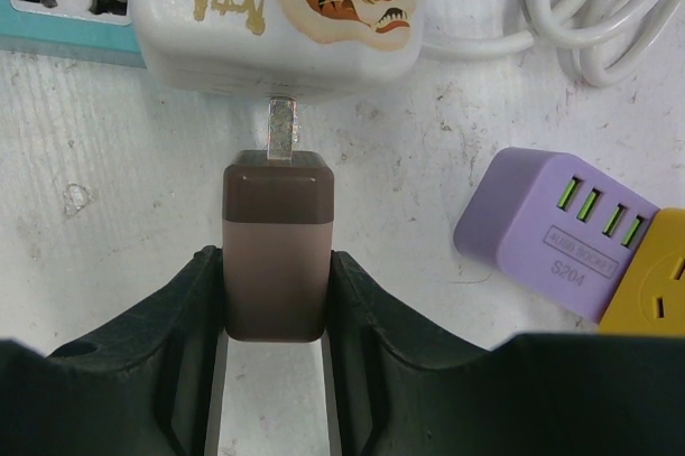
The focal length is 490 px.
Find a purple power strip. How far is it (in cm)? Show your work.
Pixel: (554, 224)
Edge pixels: (522, 284), (585, 164)
Apparent size = √((585 - 522)² + (284 - 164)²) = 136 px
Real size ≈ 4.8 cm
Depth = focal length · real size / apparent size = 490 · 4.8 / 136 = 17.3 cm
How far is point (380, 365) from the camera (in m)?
0.071
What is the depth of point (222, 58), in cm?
9.0
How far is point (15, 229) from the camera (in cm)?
17.2
